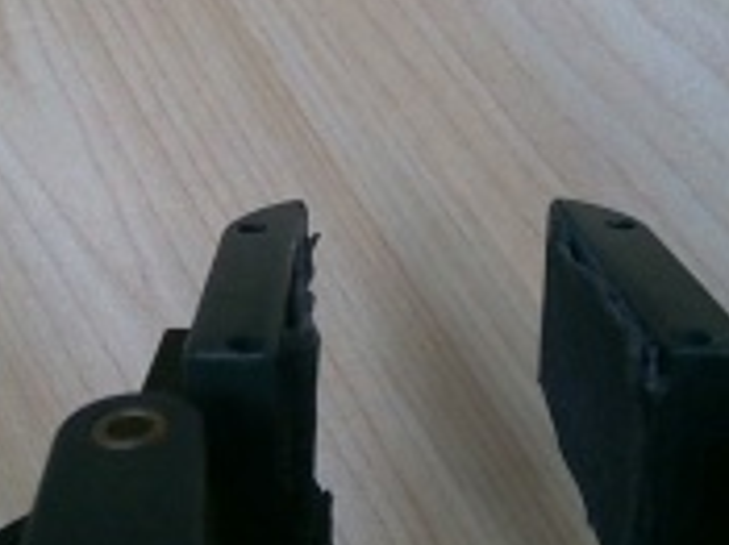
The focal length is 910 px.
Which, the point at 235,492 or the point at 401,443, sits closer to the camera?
the point at 235,492

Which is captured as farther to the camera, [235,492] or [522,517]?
[522,517]

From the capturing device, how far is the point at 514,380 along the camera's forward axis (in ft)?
0.45

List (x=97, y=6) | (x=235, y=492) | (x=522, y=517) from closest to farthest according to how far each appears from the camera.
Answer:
(x=235, y=492) → (x=522, y=517) → (x=97, y=6)

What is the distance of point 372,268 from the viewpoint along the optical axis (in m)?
0.14

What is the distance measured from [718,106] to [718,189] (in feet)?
0.04

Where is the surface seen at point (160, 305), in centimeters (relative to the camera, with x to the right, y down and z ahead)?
(-3.3, 0.5, 14.7)

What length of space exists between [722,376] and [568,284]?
2.3 cm

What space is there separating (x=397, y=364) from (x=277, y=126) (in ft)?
0.14

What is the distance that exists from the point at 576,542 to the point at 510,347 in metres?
0.03

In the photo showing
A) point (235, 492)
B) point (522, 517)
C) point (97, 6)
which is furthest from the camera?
point (97, 6)

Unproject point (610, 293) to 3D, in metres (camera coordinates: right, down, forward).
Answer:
(0.022, 0.002, 0.082)

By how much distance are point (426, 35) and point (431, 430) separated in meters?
0.06

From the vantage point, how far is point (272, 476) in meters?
0.07

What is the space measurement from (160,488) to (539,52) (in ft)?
0.34

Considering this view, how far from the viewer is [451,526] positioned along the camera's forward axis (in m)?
0.14

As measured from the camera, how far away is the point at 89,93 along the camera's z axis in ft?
0.51

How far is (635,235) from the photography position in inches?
3.58

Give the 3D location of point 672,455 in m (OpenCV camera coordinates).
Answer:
(0.025, 0.014, 0.073)

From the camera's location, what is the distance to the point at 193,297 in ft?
0.48

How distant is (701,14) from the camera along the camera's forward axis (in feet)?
0.46

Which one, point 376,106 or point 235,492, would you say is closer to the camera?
point 235,492

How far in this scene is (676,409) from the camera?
0.07 meters
